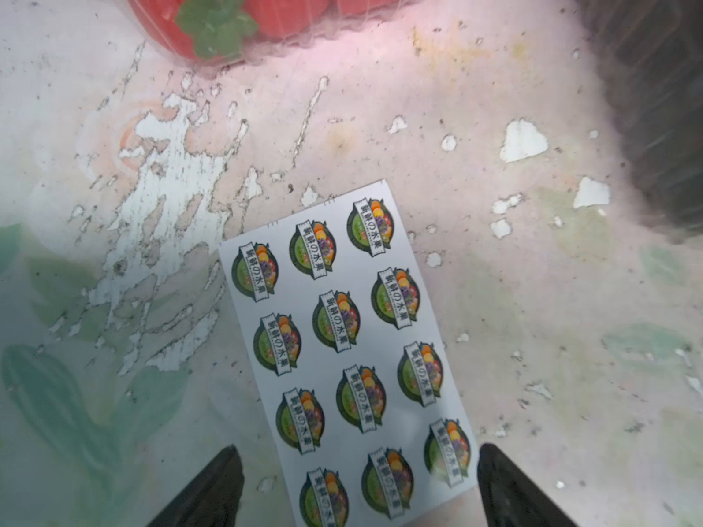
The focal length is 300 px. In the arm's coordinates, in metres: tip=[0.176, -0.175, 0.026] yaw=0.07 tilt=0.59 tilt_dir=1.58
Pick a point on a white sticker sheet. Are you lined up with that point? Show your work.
White sticker sheet: pixel (366, 415)
Where the gripper would land: (357, 429)
Error right in the picture ≈ 0.003 m
Error up in the picture ≈ 0.005 m
Picture right, in the arm's axes = (cos(yaw), sin(yaw)) = (cos(0.07), sin(0.07)) = (0.998, 0.070)
Picture up, in the arm's axes = (-sin(yaw), cos(yaw)) = (-0.070, 0.998)
Move = error right * picture right + error up * picture up = 0.003 * (0.998, 0.070) + 0.005 * (-0.070, 0.998) = (0.003, 0.005) m
Target = tip + move = (0.176, -0.175) + (0.003, 0.005) = (0.179, -0.170) m
Distance to move = sqrt(0.003^2 + 0.005^2) = 0.006 m
Lined up (within 0.02 m)? 0.006 < 0.02, so yes
